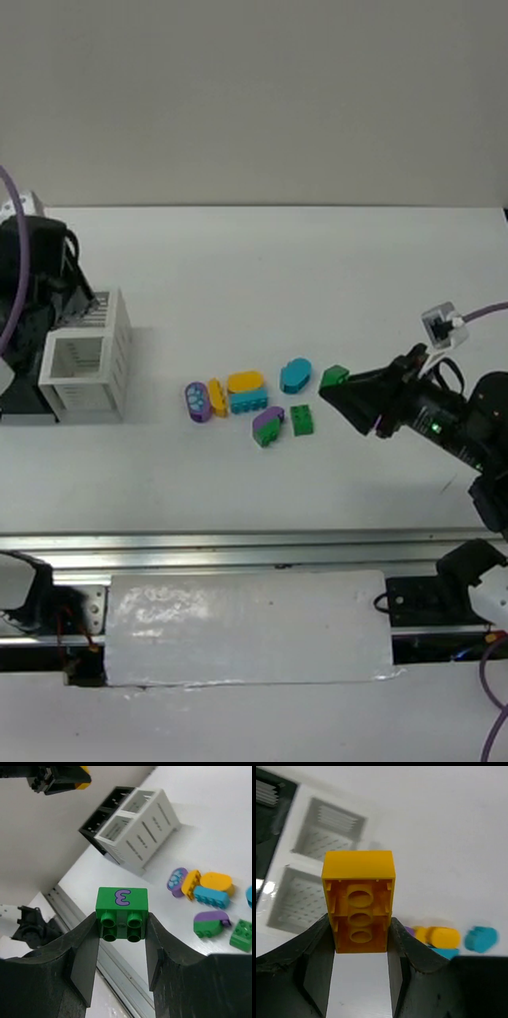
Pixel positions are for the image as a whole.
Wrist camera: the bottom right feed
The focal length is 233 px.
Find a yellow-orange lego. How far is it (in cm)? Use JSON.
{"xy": [358, 877], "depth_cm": 10.0}
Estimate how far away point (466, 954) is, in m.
0.481
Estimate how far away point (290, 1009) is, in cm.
6.6
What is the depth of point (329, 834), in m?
0.394
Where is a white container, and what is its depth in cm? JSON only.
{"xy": [302, 862], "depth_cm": 28.0}
